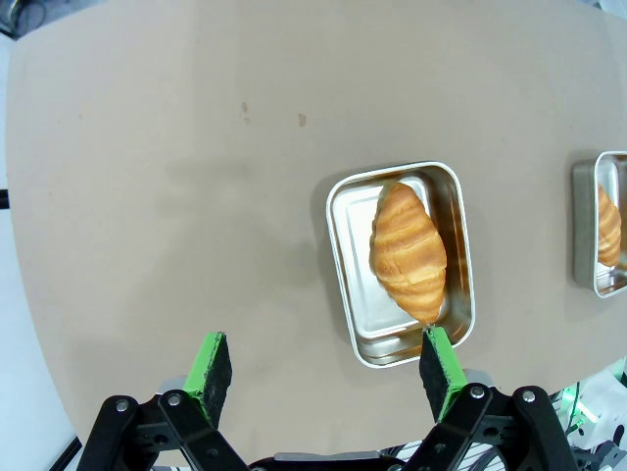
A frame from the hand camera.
width of the bread located at column 409, row 254?
1: 3.7cm
2: 7.1cm

2

What would the bread located at column 409, row 254 measure tip to tip?
1: 5.6cm
2: 11.3cm

2

How much distance separates the camera from the rectangular stainless-steel tin located at column 386, row 336?
1: 73.5cm
2: 37.7cm

2

